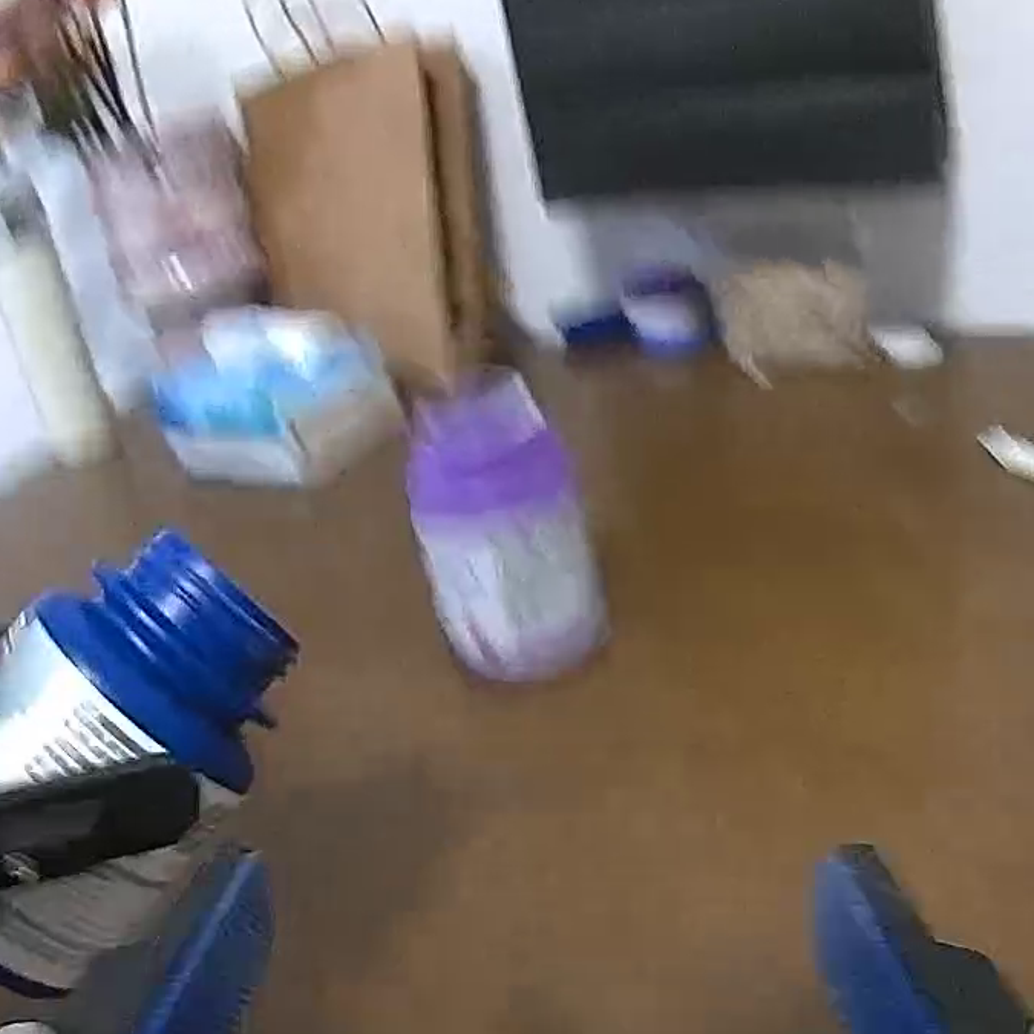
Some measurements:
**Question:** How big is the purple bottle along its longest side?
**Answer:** 11.5 cm

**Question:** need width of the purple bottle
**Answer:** 6.3 cm

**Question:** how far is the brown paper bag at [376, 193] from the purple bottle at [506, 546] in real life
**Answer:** 41.0 cm

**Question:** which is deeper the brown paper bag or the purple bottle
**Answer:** the brown paper bag

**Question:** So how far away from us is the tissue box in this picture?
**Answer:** 54.7 cm

